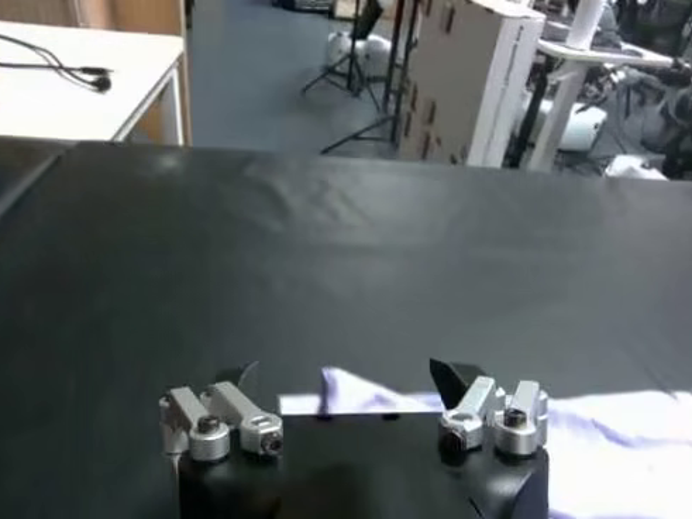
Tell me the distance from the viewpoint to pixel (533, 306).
Somewhere near 15.7 inches.
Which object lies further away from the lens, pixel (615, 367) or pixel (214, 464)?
Pixel (615, 367) is deeper.
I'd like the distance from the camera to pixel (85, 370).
Roughly 11.6 inches.
